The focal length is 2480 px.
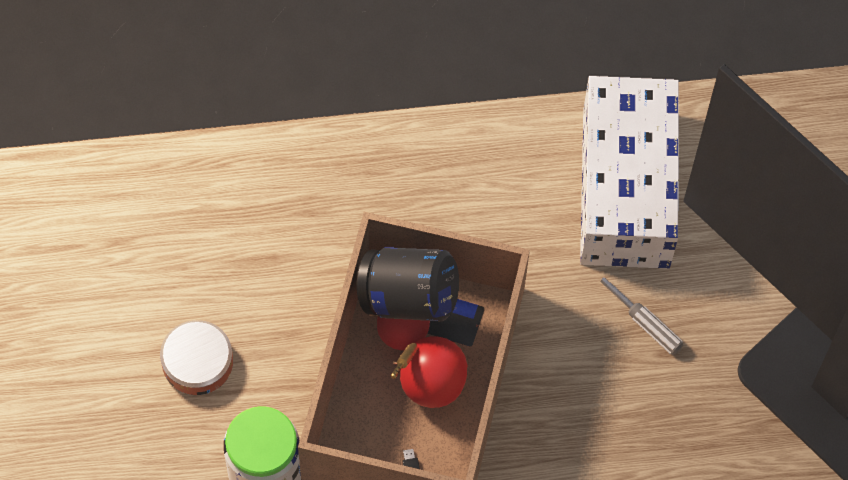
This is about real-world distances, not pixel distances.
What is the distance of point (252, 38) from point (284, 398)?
3.654ft

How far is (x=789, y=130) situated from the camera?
2605mm

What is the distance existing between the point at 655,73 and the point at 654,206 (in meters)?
0.999

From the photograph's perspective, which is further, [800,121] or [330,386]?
[800,121]

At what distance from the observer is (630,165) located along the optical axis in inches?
116.91

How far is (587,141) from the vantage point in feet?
9.798

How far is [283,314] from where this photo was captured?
2990mm

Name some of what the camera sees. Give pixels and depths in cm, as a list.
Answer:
- jar (262, 446): 280.1 cm
- can (196, 357): 292.9 cm

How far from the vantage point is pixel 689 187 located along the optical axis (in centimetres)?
290.7

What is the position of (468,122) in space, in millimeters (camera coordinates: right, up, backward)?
(55, 147, -3095)

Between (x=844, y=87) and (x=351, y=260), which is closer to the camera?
(x=351, y=260)

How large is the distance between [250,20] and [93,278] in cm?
102.8

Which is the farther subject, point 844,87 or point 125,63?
point 125,63

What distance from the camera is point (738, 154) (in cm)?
274.0

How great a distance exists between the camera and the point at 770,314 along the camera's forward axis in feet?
9.838

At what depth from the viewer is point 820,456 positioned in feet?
9.581

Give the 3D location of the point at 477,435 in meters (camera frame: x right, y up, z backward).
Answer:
(0.060, -0.221, -2.806)

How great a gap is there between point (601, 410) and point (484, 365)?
0.149 meters
